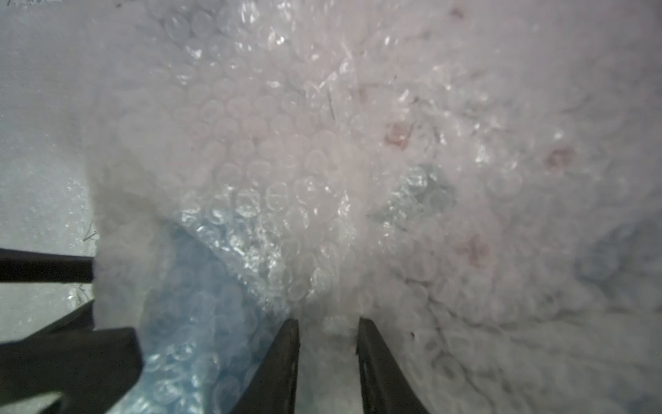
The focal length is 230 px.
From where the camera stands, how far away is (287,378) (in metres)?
0.08

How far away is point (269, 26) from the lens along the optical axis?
115 mm

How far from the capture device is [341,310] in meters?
0.10

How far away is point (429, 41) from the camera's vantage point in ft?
0.30

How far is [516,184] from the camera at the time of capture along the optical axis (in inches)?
3.14

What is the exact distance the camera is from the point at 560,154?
75mm

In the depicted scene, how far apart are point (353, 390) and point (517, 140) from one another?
0.11 meters

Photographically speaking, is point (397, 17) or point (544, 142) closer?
point (544, 142)

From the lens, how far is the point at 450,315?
86 mm

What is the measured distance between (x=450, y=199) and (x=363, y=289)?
4.9 centimetres

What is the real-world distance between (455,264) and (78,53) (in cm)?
34.6

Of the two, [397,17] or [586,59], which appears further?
[397,17]

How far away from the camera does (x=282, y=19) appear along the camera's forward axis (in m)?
0.12

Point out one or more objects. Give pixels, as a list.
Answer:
- bubble wrap (286, 143)

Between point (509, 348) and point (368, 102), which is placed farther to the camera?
point (368, 102)

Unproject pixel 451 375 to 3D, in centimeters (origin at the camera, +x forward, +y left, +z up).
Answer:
(8.5, -4.6, -5.9)

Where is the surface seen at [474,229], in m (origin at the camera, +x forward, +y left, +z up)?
(0.084, -0.053, -0.009)

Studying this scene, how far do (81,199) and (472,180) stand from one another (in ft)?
0.98
